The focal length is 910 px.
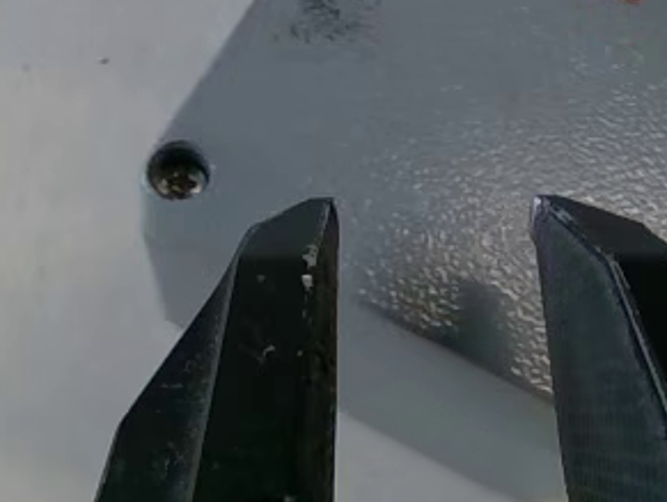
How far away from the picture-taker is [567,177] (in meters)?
0.117

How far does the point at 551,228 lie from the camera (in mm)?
102

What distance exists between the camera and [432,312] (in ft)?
0.354

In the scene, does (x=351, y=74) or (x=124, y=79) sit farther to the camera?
(x=124, y=79)

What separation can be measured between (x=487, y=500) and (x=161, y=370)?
0.282ft

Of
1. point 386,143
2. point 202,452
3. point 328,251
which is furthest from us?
point 386,143

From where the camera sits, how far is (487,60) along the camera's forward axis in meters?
0.121

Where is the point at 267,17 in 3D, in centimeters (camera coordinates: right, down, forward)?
(-0.9, -3.2, 12.0)

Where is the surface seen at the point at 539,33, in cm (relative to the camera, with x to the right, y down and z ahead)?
(2.9, -3.0, 12.3)

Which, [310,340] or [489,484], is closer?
[310,340]

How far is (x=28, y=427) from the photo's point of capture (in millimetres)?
141

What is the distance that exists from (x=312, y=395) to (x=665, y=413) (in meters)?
0.025

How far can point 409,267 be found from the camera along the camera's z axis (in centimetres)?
11.0

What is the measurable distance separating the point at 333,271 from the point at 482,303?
24 millimetres

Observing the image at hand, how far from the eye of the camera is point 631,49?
0.124 meters

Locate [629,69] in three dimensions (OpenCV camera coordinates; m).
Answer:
(0.041, -0.025, 0.123)

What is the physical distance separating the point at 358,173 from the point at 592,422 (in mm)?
46

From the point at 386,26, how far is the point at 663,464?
7.4 cm

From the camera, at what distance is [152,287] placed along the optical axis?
152 mm

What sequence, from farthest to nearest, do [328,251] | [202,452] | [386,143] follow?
[386,143]
[328,251]
[202,452]

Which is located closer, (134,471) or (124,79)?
(134,471)

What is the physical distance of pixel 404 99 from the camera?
0.117m
